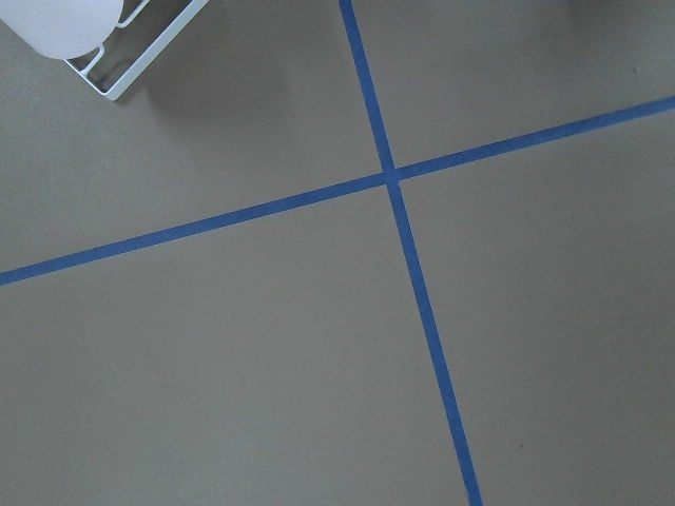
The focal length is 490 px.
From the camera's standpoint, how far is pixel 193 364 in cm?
39.3

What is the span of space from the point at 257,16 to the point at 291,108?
81 mm

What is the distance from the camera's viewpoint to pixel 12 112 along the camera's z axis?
40.8cm

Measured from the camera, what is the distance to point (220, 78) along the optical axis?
1.305ft

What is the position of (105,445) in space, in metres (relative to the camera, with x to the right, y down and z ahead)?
(-0.187, 0.153, 0.395)

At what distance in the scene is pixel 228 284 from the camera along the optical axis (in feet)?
1.289

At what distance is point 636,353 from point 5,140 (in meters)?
0.534

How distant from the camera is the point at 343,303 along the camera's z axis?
0.387 meters

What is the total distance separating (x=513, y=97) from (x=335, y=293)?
207mm

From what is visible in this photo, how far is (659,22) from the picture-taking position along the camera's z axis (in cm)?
37.9

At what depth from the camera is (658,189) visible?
1.231 ft

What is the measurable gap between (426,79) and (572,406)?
0.277 meters

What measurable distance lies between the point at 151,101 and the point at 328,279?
20.5 centimetres

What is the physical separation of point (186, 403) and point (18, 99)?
0.288 meters

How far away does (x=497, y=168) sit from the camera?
15.08 inches

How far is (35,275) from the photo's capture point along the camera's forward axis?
0.402 metres

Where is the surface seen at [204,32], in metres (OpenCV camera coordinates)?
(-0.109, -0.183, 0.399)

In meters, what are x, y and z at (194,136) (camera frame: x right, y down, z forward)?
(-0.116, -0.097, 0.398)
